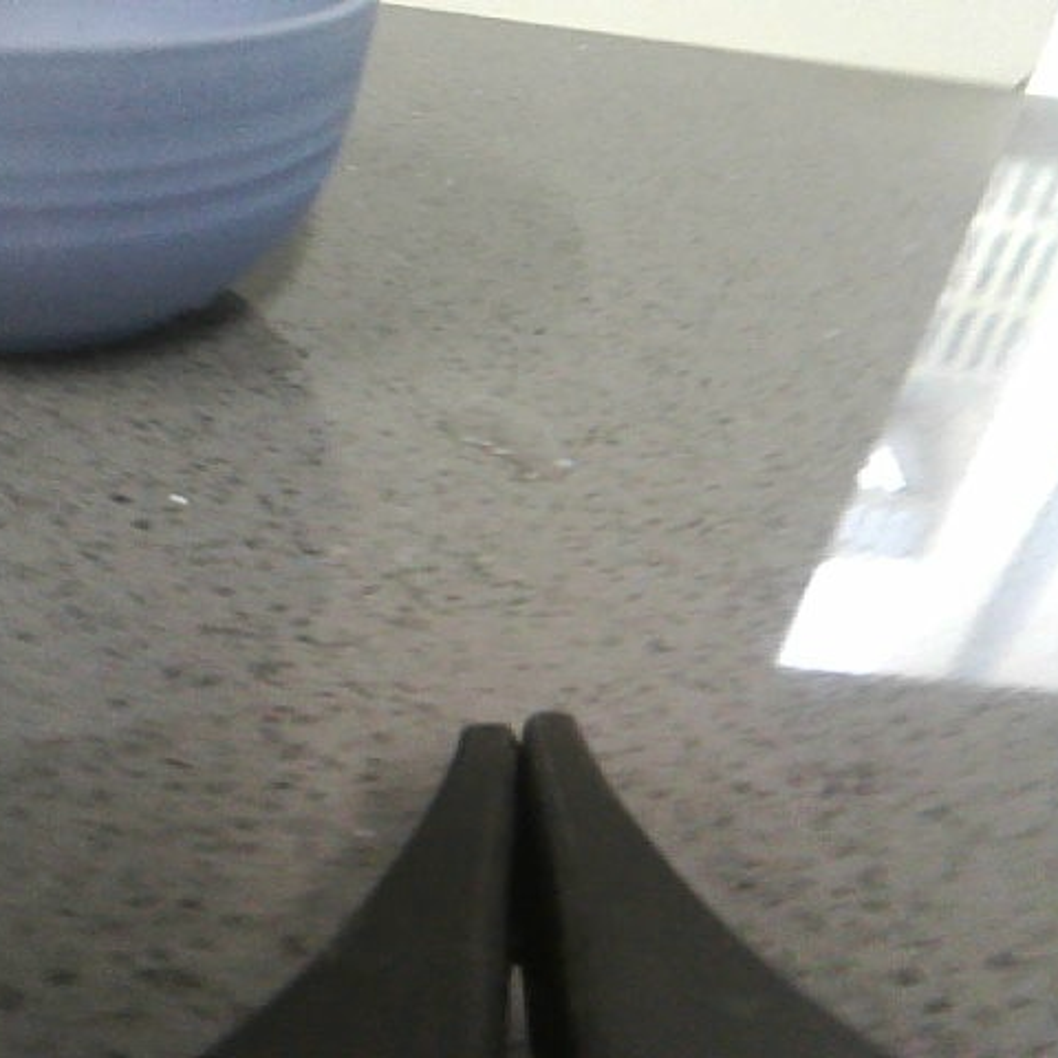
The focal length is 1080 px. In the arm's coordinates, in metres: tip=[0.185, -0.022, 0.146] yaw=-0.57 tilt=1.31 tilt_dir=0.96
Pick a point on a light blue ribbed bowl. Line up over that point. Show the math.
Light blue ribbed bowl: at (49, 175)
Spot straight below the gripper: (500, 963)
Offset right in the picture ≈ -0.078 m
Offset up in the picture ≈ 0.096 m
Picture right, in the arm's axes = (cos(yaw), sin(yaw)) = (cos(-0.57), sin(-0.57)) = (0.842, -0.540)
Picture up, in the arm's axes = (-sin(yaw), cos(yaw)) = (0.540, 0.842)
Move = offset right × picture right + offset up × picture up = -0.078 × (0.842, -0.540) + 0.096 × (0.540, 0.842) = (-0.014, 0.123) m
New position = tip + move = (0.185, -0.022) + (-0.014, 0.123) = (0.171, 0.101) m
Distance to move = √((-0.014)² + 0.123²) = 0.124 m
Already lined up (within 0.02 m)? 0.124 ≥ 0.02, so no
